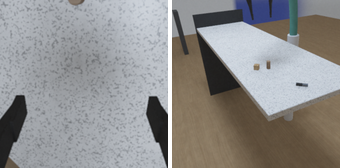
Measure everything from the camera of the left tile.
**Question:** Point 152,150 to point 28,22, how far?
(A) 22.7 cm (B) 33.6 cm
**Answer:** B

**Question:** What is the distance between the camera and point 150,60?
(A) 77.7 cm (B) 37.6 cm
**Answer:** B

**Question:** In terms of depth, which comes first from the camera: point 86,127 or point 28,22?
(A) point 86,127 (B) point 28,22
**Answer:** B

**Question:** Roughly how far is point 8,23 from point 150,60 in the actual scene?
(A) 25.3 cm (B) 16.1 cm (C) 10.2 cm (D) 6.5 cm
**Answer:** A

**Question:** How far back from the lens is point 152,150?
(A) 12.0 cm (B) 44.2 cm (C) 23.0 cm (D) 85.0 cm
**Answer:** B

